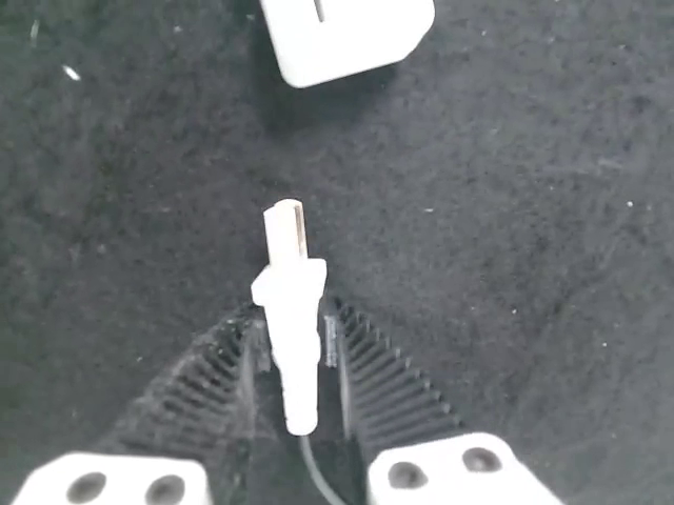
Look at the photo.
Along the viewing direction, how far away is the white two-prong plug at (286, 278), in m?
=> Estimated at 0.110 m.
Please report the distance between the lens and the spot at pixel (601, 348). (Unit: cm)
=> It's 13.3 cm away.
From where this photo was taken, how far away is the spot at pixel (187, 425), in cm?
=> I'd estimate 8.4 cm.
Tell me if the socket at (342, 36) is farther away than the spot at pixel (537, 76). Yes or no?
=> no
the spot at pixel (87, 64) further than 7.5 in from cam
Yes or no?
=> no
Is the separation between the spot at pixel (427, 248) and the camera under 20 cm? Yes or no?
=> yes
